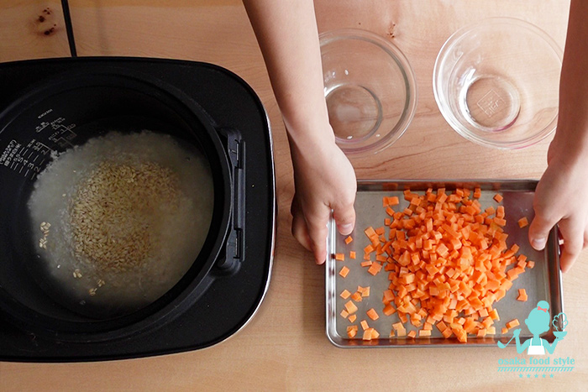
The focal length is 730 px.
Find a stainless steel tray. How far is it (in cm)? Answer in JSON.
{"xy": [380, 282], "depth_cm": 63.6}
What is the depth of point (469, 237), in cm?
63.5
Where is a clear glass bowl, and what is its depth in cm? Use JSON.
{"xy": [500, 83], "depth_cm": 67.9}
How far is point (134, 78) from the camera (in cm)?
53.0
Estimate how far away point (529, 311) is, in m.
0.626
